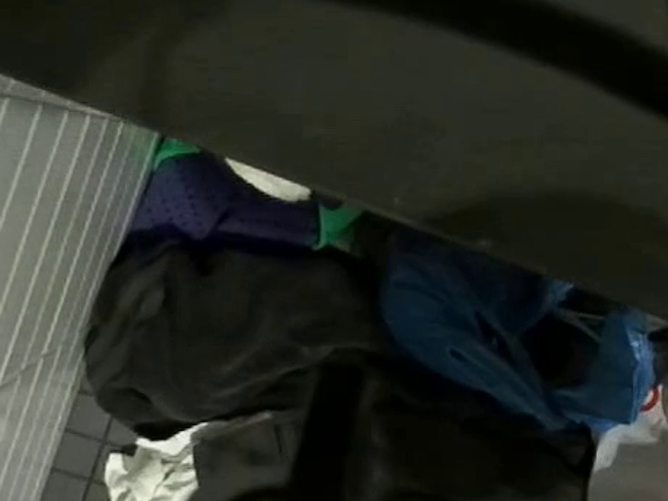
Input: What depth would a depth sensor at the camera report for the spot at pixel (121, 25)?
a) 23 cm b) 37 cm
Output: b) 37 cm
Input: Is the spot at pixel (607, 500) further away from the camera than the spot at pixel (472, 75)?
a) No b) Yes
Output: b) Yes
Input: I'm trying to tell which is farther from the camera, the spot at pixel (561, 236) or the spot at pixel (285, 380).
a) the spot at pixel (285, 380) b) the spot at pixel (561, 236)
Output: a) the spot at pixel (285, 380)
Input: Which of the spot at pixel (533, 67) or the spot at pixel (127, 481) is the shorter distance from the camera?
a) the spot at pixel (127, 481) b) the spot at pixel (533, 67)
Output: b) the spot at pixel (533, 67)
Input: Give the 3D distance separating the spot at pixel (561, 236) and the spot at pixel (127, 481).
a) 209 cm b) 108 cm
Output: b) 108 cm
